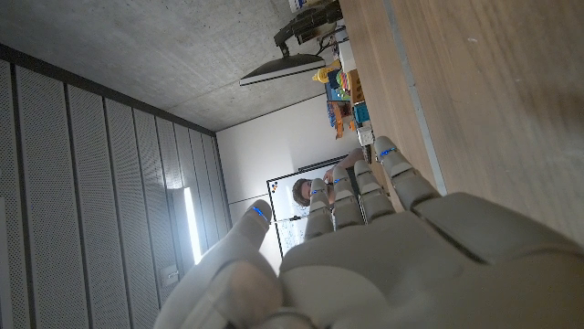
<question>Which is the closer of the two, the spot at pixel 341,124 or the spot at pixel 137,224?</question>
<answer>spot at pixel 137,224</answer>
<question>From the camera, how far is the spot at pixel 165,267? Use m. Digits only.</question>
<answer>1.54</answer>
<question>Along the viewing direction, how far away is the spot at pixel 477,146? Use m. Digits only.</question>
<answer>0.16</answer>
<question>Estimate depth: the spot at pixel 411,19. Use m. Digits only.</question>
<answer>0.20</answer>
<question>what's the real distance the spot at pixel 165,267 to the spot at pixel 341,124
Use m. Digits only.</question>
<answer>1.85</answer>
